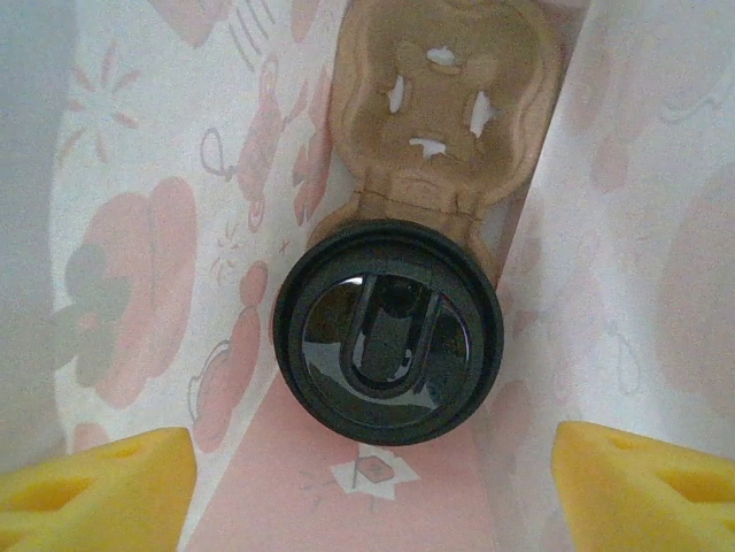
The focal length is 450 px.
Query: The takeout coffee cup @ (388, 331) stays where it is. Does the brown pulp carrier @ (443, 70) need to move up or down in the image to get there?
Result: Down.
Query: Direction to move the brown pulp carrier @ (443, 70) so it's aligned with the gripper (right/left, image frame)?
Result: Left.
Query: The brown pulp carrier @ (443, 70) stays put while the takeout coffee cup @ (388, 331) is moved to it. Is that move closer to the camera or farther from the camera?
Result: Farther.
